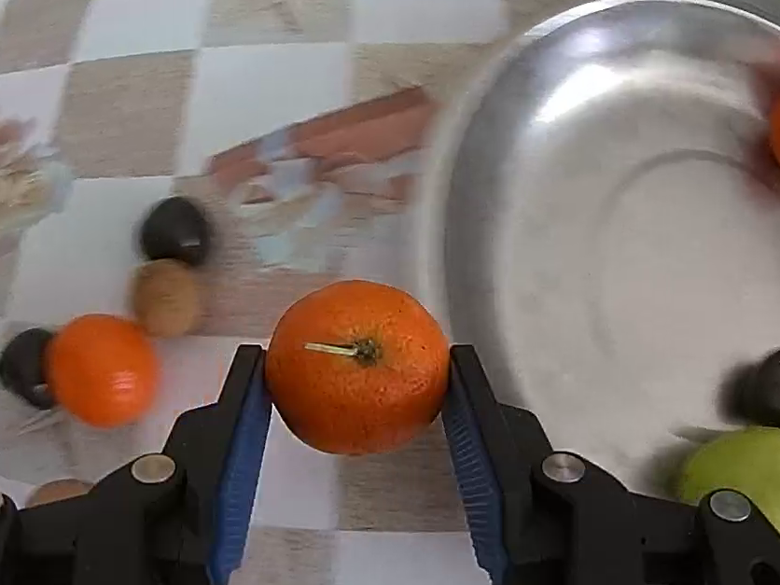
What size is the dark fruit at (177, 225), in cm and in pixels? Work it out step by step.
Physical size ≈ 2.1 cm
Edges: (172, 259), (182, 197)
Size in pixels = sqrt((182 - 172)^2 + (259 - 197)^2) = 63 px
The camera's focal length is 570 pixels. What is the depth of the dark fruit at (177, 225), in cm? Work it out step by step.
Distance = focal length * physical size / size in pixels = 570 * 2.1 / 63 = 19.0 cm
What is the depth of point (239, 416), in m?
0.088
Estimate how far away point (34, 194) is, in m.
0.217
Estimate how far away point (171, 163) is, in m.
0.216
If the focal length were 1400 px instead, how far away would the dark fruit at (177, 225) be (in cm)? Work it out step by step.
Distance = focal length * physical size / size in pixels = 1400 * 2.1 / 63 = 46.7 cm
